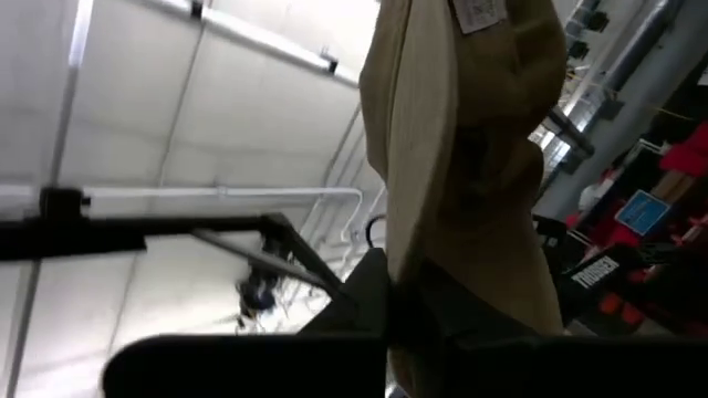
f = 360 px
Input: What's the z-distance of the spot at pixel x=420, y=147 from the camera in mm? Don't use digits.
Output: Ninety-one millimetres.
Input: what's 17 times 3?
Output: 51
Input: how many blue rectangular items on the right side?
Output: just one
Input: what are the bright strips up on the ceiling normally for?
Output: lighting the room
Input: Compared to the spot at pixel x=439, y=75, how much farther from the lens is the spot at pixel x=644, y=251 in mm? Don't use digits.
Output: Four hundred thirty-seven millimetres.
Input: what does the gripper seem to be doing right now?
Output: It seems to be holding up a piece of tan fabric.
